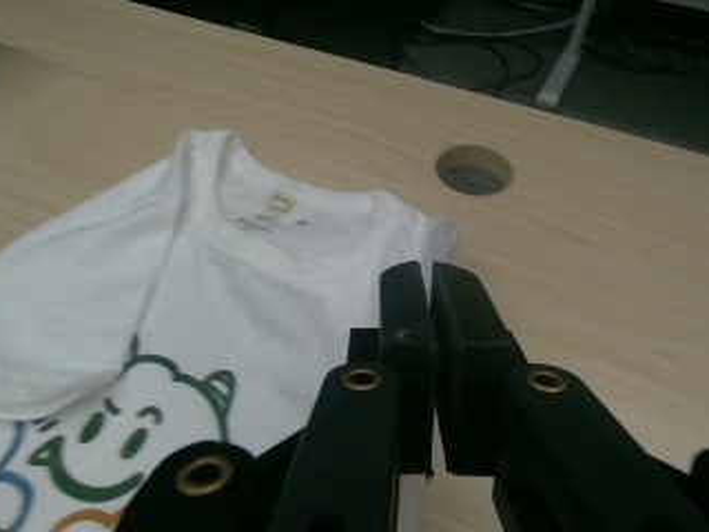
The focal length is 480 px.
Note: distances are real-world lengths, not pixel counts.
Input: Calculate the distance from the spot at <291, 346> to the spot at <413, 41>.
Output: 74.1 in
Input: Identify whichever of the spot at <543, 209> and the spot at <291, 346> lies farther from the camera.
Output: the spot at <543, 209>
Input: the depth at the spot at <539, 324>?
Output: 9.2 in
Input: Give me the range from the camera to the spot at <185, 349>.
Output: 8.9 in
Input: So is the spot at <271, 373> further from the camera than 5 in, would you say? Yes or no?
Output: yes
